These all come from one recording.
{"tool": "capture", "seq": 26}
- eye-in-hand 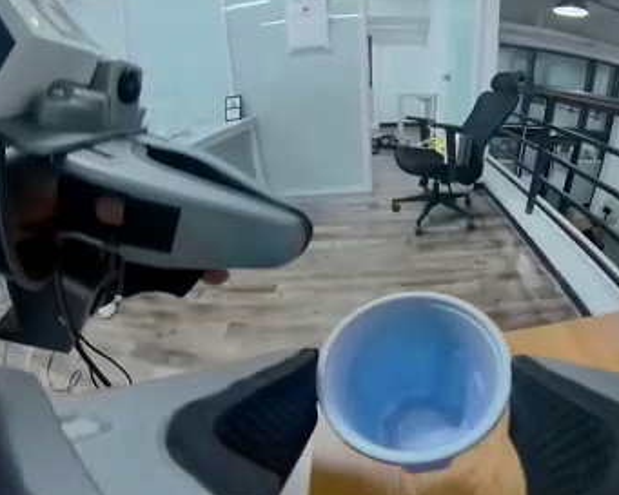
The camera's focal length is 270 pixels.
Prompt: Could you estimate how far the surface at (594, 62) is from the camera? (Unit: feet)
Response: In camera coordinates, the surface at (594, 62) has a depth of 10 ft.

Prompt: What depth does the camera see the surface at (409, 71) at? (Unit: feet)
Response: In camera coordinates, the surface at (409, 71) has a depth of 13 ft.

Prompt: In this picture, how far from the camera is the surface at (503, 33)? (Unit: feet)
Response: Looking through the camera, the surface at (503, 33) is about 10 ft away.

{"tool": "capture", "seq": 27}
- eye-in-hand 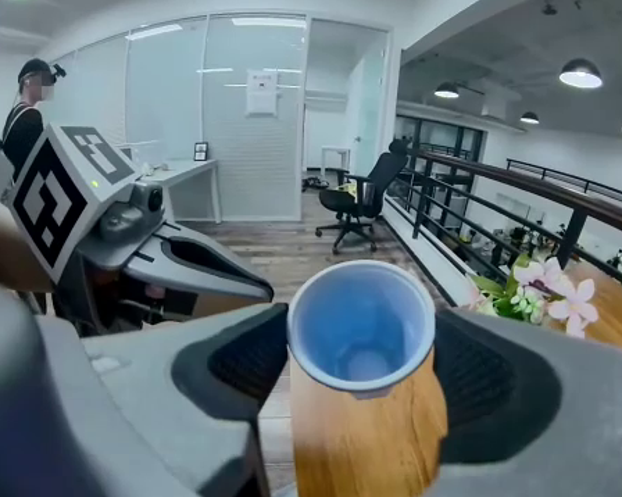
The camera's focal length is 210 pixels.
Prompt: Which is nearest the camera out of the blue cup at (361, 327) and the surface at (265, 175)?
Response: Between the blue cup at (361, 327) and the surface at (265, 175), the one closer to the camera is the blue cup at (361, 327).

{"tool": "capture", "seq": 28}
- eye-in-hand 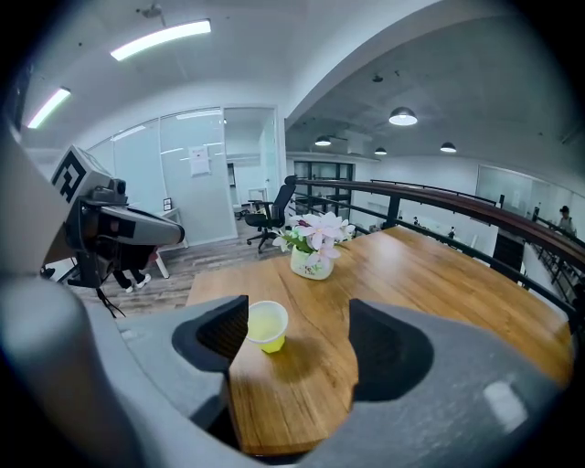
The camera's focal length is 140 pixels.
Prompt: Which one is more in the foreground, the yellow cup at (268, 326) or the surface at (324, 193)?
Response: Of the yellow cup at (268, 326) and the surface at (324, 193), the one in front from the camera's view is the yellow cup at (268, 326).

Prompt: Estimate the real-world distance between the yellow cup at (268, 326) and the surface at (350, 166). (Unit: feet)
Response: From the yellow cup at (268, 326) to the surface at (350, 166) it is 27 ft.

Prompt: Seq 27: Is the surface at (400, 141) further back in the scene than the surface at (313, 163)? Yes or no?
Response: no

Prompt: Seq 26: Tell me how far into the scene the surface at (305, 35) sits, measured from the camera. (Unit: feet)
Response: The distance from the camera to the surface at (305, 35) is 6 ft.

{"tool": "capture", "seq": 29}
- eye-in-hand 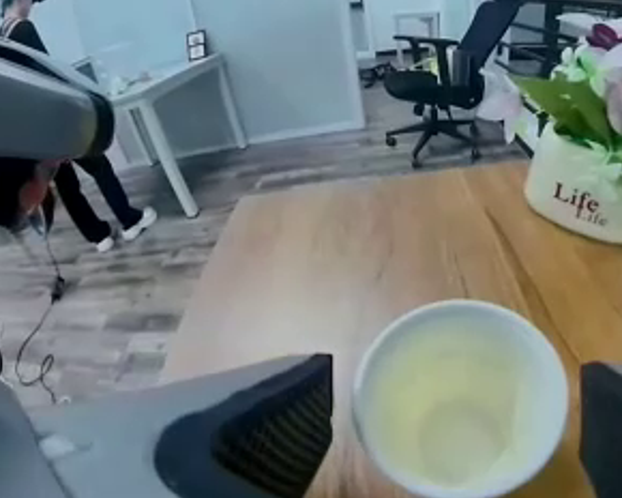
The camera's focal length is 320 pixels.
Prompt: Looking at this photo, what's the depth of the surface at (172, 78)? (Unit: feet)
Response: In this image, the depth of the surface at (172, 78) is roughly 6 ft.

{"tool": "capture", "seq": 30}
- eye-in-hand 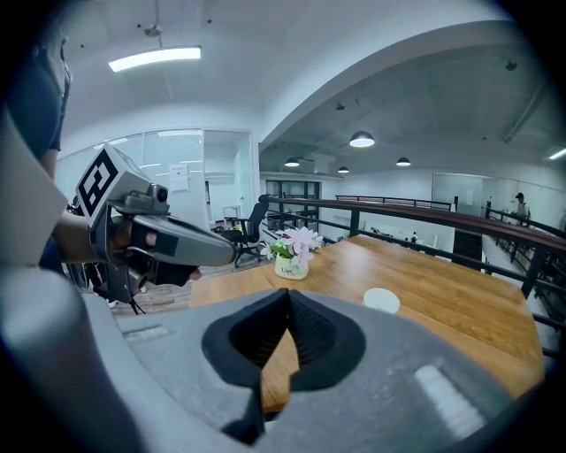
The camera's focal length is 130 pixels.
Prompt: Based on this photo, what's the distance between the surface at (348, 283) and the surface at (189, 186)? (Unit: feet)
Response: A straight line from the surface at (348, 283) to the surface at (189, 186) would be 9 ft long.

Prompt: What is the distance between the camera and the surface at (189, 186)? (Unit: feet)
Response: In camera coordinates, the surface at (189, 186) has a depth of 7 ft.

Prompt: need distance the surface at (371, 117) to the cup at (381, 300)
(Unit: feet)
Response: distance from the surface at (371, 117) to the cup at (381, 300) is roughly 16 ft

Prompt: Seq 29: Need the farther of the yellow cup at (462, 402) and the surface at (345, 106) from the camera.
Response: Ranking the yellow cup at (462, 402) and the surface at (345, 106) by depth, the farther comes out as the surface at (345, 106).

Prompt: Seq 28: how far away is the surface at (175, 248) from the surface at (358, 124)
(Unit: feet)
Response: The distance of the surface at (358, 124) from the surface at (175, 248) is about 23 ft.

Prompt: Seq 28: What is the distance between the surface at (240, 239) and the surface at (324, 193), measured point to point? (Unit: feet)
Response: The straight-line distance between the surface at (240, 239) and the surface at (324, 193) is 18 ft.

